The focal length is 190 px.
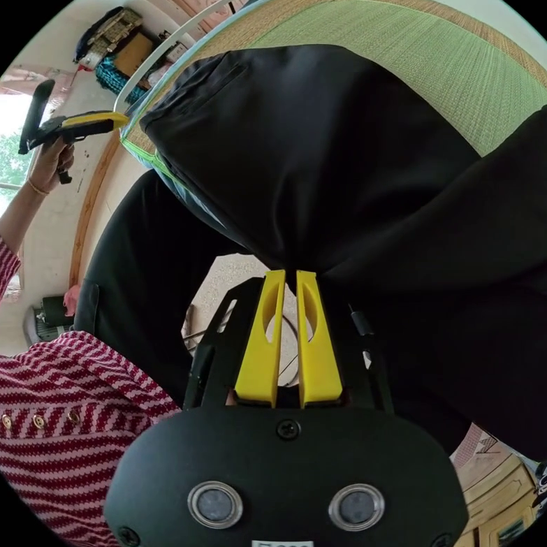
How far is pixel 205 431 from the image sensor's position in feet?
0.14

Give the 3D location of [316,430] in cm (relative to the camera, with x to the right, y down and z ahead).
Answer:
(1.1, 4.3, 4.2)

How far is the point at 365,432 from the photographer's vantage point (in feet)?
0.13

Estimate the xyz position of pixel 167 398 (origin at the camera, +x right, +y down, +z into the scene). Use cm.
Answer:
(-14.6, 16.5, 21.2)

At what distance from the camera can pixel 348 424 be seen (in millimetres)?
43

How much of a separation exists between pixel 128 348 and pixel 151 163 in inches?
13.10

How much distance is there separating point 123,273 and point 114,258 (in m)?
0.04

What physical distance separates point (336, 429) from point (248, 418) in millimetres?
25

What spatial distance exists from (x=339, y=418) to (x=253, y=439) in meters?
0.03

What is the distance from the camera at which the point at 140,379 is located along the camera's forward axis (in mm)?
223

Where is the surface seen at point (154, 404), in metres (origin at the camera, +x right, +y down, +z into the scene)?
(-0.156, 0.164, 0.192)

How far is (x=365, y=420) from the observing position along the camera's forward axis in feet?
0.14

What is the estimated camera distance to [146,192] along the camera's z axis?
334 millimetres

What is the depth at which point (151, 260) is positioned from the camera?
1.059 ft

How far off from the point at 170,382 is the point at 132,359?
73 mm

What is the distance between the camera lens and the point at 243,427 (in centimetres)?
4.4

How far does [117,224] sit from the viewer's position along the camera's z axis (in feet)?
1.00

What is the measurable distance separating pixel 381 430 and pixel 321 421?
18mm
